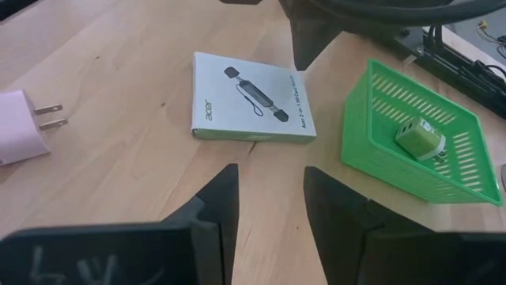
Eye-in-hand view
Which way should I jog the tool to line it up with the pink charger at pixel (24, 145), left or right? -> left
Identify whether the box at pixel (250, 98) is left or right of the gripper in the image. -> left
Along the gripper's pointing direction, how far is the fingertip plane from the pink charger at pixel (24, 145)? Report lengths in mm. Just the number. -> 48
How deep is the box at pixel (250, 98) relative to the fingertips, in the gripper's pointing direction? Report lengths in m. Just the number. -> 0.14
